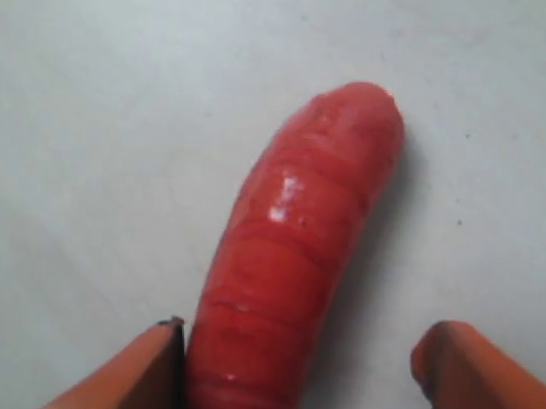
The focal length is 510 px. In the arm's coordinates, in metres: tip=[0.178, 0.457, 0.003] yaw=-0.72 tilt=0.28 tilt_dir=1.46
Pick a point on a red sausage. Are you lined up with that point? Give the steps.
Red sausage: at (308, 195)
Where the gripper would land: (312, 356)
Offset right in the picture ≈ 0.001 m
Offset up in the picture ≈ 0.040 m
Picture right, in the arm's axes = (cos(yaw), sin(yaw)) = (cos(-0.72), sin(-0.72)) = (0.752, -0.659)
Picture up, in the arm's axes = (-sin(yaw), cos(yaw)) = (0.659, 0.752)
Move = offset right * picture right + offset up * picture up = 0.001 * (0.752, -0.659) + 0.040 * (0.659, 0.752) = (0.027, 0.029) m
Target = tip + move = (0.178, 0.457) + (0.027, 0.029) = (0.205, 0.486) m
Distance to move = sqrt(0.027^2 + 0.029^2) = 0.040 m
Lined up (within 0.02 m)? 0.040 >= 0.02, so no
